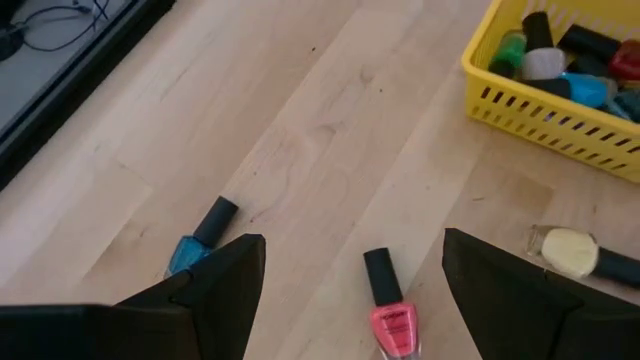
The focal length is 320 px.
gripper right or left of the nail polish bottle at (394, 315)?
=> left
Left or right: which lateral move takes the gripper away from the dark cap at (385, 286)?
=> left
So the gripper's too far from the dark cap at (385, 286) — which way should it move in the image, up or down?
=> down
